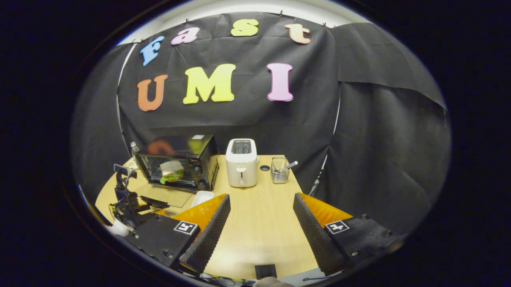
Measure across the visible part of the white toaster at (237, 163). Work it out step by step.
Actual size ≈ 12.1 cm
Endpoints: (226, 163), (257, 163)
Size in pixels = 257 - 226 = 31 px
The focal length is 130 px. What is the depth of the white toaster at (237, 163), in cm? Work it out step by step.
Distance from the camera = focal length × actual size / size in pixels = 130 × 12.1 / 31 = 50.7 cm
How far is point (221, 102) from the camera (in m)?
0.77
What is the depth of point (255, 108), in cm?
78.8
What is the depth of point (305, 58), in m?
0.64
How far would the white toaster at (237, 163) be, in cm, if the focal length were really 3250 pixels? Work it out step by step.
Distance from the camera = focal length × actual size / size in pixels = 3250 × 12.1 / 31 = 1268.5 cm
